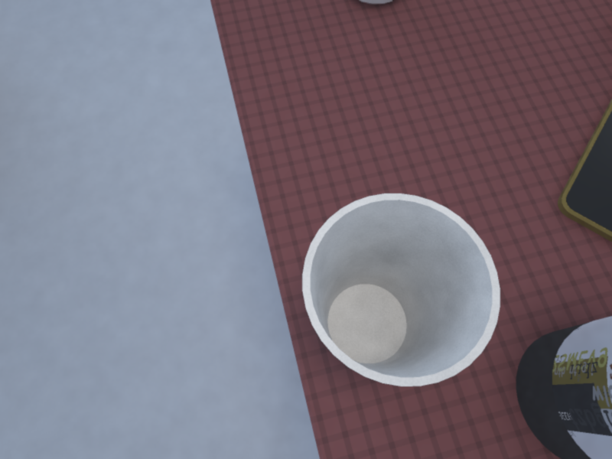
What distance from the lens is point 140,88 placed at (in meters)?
1.32

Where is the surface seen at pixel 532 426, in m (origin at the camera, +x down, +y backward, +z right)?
(0.111, -0.238, 0.127)

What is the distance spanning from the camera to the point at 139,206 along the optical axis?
116.9 cm

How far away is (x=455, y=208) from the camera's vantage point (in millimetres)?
292

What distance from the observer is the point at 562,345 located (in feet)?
0.71

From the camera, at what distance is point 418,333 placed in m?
0.23

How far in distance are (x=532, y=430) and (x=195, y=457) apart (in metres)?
0.89

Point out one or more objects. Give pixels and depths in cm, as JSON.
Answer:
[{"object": "cup", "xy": [401, 289], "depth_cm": 25.2}]

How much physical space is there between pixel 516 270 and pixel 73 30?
160.3 cm

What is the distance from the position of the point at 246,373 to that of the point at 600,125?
89.1cm

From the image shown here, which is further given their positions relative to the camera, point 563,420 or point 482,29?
point 482,29

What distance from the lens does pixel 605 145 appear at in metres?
0.30

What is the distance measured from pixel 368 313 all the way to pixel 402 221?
0.09 m

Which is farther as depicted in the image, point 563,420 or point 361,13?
point 361,13

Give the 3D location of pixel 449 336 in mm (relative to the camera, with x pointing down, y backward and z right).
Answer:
(48, -190, 64)

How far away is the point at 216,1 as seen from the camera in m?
0.36

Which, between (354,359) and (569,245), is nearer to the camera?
(354,359)

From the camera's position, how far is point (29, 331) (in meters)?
1.05
